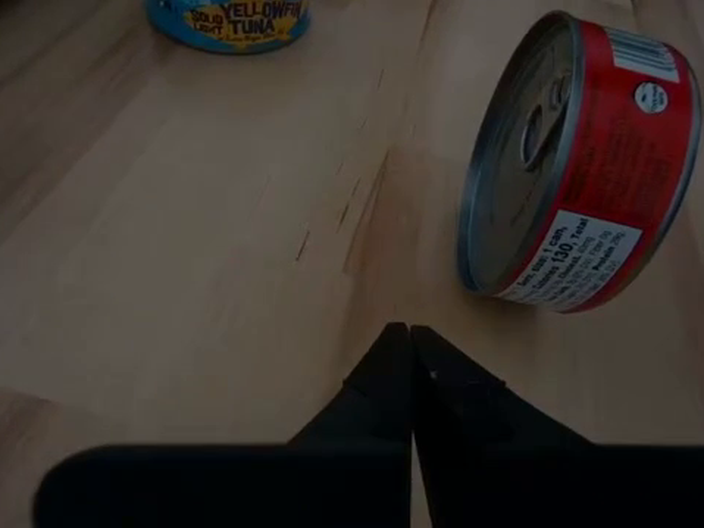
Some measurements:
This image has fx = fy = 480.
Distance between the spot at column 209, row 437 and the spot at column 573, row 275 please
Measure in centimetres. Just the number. 10.6
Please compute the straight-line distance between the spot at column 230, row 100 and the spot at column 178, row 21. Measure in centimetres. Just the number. 4.8
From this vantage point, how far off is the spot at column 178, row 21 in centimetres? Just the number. 22.2
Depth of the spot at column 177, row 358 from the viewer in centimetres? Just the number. 14.2
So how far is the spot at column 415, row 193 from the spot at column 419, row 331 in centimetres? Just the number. 10.2
